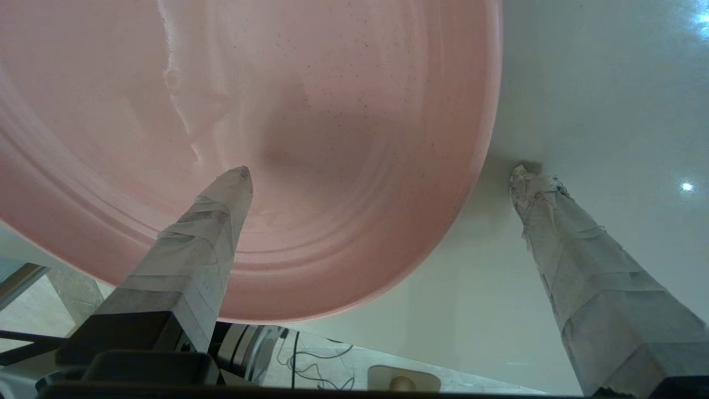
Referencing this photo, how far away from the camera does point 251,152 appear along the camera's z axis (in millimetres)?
183

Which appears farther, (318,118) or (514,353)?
(514,353)

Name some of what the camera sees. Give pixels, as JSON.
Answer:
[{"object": "bare counter", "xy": [599, 100]}]

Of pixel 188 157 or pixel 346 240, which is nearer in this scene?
pixel 346 240

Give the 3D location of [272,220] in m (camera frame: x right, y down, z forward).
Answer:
(-0.044, 0.010, 0.183)

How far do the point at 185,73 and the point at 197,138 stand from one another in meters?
0.04

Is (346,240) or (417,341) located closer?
(346,240)

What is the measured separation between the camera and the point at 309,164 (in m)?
0.17

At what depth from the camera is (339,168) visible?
0.17m

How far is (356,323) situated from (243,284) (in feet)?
0.27

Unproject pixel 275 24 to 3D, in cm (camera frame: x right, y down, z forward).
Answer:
(-3.6, -7.9, 15.7)

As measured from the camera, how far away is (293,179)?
17.7 cm

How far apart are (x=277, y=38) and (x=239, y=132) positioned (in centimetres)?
5.2

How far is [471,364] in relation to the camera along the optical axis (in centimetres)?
22.2

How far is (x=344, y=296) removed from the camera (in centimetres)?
16.2

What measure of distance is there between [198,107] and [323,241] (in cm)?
9.9

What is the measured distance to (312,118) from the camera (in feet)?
0.55

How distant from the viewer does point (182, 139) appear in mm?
199
